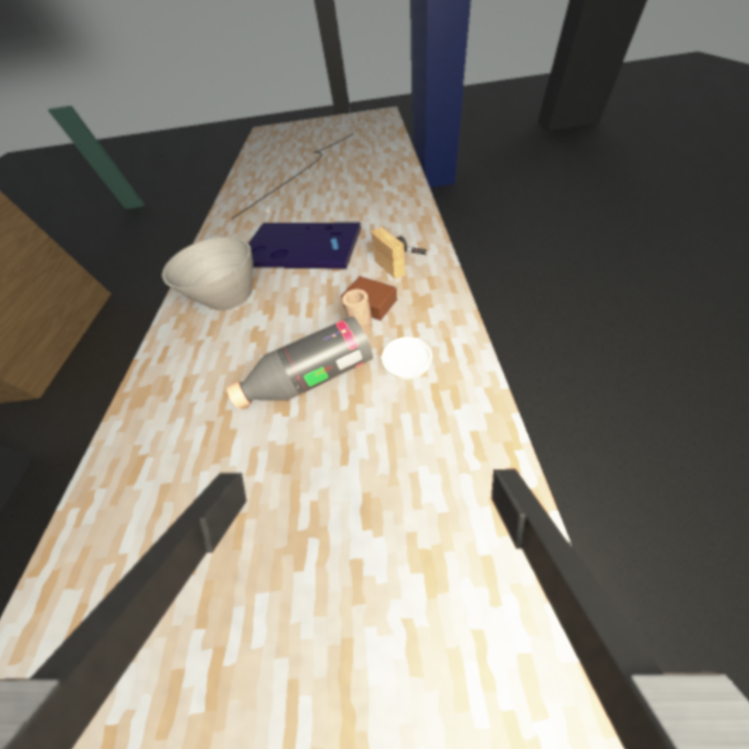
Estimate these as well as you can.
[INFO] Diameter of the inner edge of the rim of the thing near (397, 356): 0.062 meters
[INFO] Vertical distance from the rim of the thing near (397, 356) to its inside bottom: 0.008 meters
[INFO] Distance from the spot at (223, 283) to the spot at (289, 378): 0.211 meters
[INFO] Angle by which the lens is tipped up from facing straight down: 35 degrees
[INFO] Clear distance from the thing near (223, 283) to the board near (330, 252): 0.028 meters
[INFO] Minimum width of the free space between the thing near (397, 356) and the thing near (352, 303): 0.044 meters
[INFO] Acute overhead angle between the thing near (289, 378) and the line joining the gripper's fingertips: 28 degrees
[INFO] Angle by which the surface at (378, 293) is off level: 1 degree
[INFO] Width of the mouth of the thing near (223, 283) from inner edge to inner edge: 0.129 meters
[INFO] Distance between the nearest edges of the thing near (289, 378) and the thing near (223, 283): 0.155 meters
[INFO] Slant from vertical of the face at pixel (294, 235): 90 degrees
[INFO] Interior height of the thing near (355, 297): 0.055 meters
